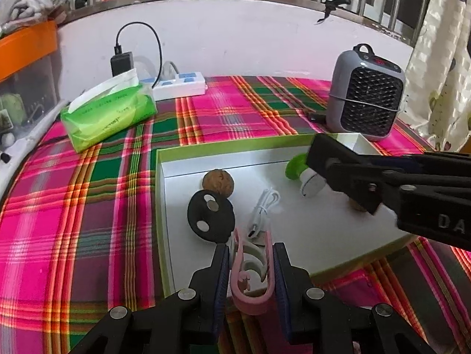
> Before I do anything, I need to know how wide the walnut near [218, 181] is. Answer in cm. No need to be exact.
3 cm
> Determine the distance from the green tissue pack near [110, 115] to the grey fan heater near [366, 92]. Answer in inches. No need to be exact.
14 in
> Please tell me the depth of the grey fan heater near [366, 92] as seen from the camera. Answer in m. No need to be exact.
0.26 m
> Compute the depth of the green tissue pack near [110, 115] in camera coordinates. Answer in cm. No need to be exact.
26 cm
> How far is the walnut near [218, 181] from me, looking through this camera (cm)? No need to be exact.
19 cm
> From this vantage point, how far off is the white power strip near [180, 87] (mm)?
359 mm
